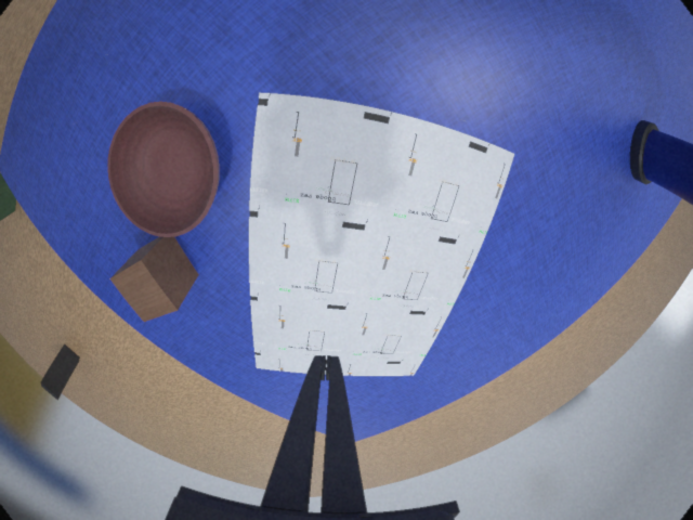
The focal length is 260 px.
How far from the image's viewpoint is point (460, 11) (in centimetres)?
12.1

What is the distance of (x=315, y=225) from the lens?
0.21 meters

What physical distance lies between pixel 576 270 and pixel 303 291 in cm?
35.7

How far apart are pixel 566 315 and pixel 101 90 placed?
64.3 cm

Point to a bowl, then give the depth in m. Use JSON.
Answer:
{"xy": [164, 169], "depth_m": 0.165}

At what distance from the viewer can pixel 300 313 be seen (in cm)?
25.5

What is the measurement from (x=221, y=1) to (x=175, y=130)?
10.5cm

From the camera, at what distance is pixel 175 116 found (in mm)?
139

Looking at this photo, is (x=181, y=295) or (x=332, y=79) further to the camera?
(x=181, y=295)

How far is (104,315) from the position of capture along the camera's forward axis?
101.3 cm

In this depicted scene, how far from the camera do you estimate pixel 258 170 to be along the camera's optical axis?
0.18m

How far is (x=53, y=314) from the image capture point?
0.99 m

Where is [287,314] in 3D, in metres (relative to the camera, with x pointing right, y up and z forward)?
(-0.059, -0.055, 0.254)

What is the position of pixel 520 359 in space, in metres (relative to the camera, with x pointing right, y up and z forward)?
(0.294, -0.168, 0.357)

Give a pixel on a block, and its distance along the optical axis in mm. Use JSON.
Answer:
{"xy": [156, 278], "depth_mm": 165}

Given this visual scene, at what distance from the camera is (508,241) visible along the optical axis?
0.23 meters

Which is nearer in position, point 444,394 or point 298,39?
point 298,39

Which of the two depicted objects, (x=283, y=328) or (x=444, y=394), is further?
(x=444, y=394)

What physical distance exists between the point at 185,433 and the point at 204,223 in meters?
2.80
